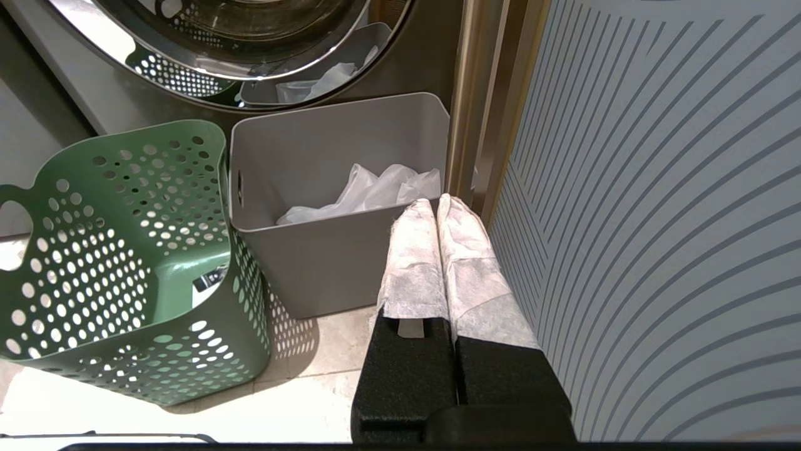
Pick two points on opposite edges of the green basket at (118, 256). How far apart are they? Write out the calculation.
Actual size ≈ 42.3 cm
Edge pixels: (95, 138), (147, 400)
Size in pixels = √((147 - 95)² + (400 - 138)²) = 267 px
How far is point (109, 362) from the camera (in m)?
0.476
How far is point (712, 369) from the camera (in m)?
0.186
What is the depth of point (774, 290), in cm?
15.4
